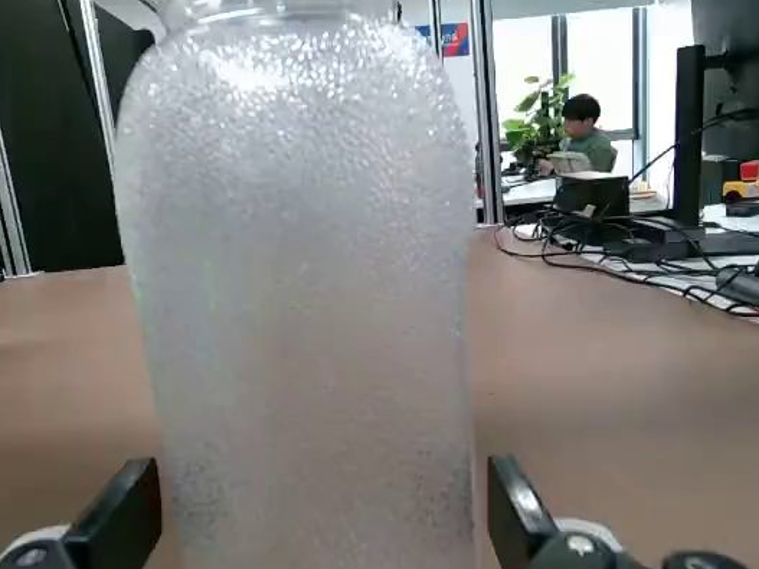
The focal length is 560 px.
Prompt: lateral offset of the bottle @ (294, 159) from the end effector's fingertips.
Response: 3 mm left

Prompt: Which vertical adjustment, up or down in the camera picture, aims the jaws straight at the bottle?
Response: up

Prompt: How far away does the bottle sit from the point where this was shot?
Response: around 105 mm

